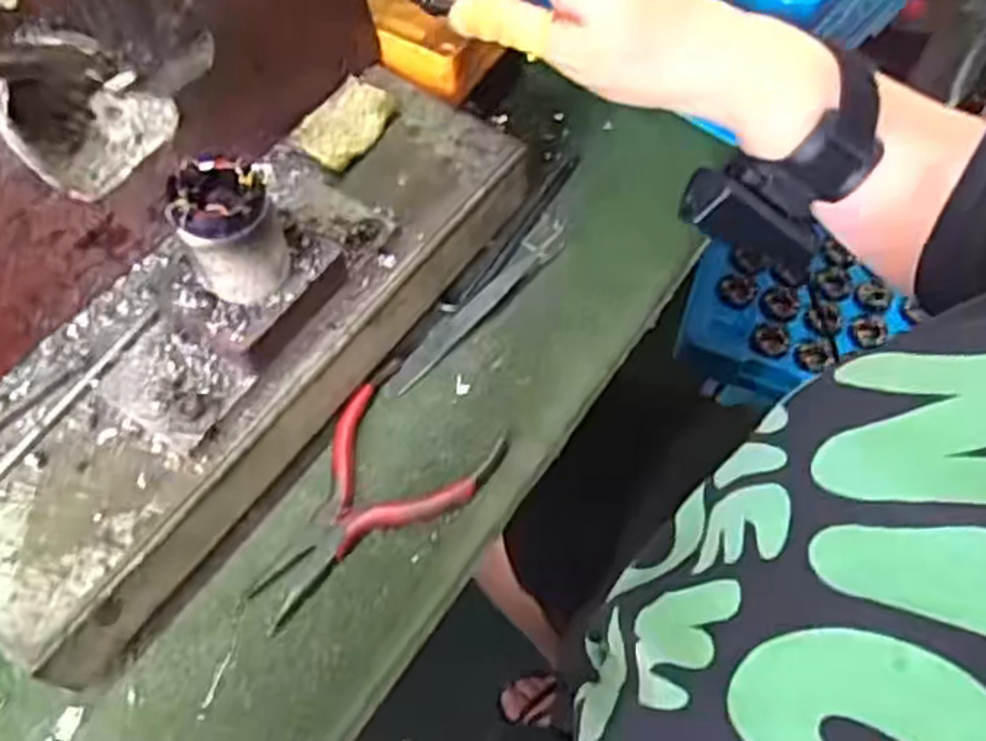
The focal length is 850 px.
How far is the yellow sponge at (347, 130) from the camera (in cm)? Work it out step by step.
Edges: (312, 159), (382, 89)
Real size across the view ≈ 4.7 cm
Apparent size = √((382 − 312)² + (159 − 89)²) = 99 px
Distance from the camera = focal length × real size / apparent size = 850 × 4.7 / 99 = 40.4 cm
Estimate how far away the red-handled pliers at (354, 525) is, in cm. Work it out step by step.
Edges: (268, 634), (507, 433)
Real size across the view ≈ 13.3 cm
Apparent size = √((507 − 268)² + (634 − 433)²) = 312 px
Distance from the camera = focal length × real size / apparent size = 850 × 13.3 / 312 = 36.2 cm
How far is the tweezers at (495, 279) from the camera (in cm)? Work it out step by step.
Edges: (577, 158), (391, 397)
Real size across the view ≈ 15.0 cm
Apparent size = √((577 − 391)² + (397 − 158)²) = 303 px
Distance from the camera = focal length × real size / apparent size = 850 × 15.0 / 303 = 42.1 cm
